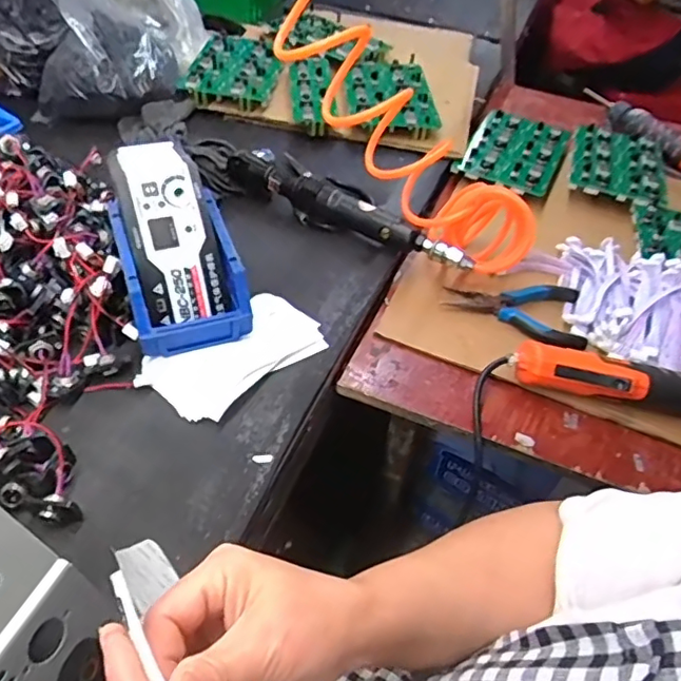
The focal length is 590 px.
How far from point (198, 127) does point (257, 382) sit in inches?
19.73

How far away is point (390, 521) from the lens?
1.144 meters

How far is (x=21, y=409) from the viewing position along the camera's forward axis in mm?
481

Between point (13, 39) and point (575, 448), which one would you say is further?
point (13, 39)

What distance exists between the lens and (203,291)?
547 mm

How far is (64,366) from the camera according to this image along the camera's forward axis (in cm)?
49.9

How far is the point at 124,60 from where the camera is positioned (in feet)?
2.632

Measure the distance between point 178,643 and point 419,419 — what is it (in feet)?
1.151

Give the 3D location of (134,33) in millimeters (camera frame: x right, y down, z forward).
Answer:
(-288, -429, 826)

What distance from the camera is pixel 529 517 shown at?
386 millimetres

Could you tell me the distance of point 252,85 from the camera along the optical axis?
876 millimetres

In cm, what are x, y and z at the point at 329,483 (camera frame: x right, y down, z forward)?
(-2.1, 27.2, 112.6)

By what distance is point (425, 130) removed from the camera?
871 millimetres

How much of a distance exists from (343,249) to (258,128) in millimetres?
314

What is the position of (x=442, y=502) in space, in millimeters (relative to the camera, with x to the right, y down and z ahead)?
(179, 284, 1039)

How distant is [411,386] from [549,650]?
32.1cm

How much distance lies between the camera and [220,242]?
0.546m

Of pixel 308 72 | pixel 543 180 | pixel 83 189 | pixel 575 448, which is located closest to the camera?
pixel 575 448

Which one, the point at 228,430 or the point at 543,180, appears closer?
the point at 228,430

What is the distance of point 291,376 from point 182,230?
16.6cm

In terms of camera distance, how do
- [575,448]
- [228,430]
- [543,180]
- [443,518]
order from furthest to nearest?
1. [443,518]
2. [543,180]
3. [575,448]
4. [228,430]

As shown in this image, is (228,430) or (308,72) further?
(308,72)

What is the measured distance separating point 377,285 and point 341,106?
38.1 cm
